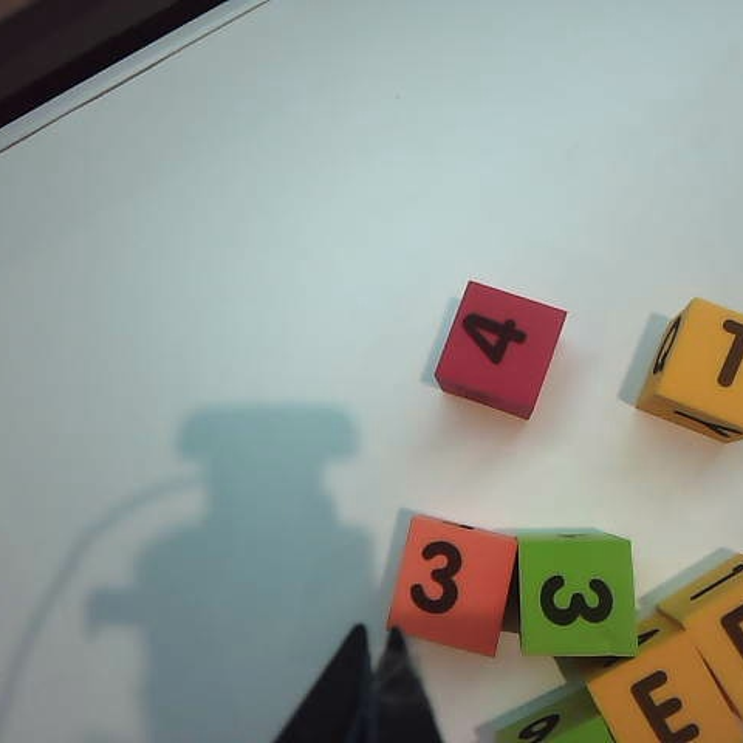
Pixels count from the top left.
To get the green block at (576, 576) sliding away from the red-orange block at (455, 568), which side of it do I hit, right or left, camera view?
left
If the camera pans left, does the green block at (576, 576) leave the frame later or earlier than whatever is at the centre right now?
earlier
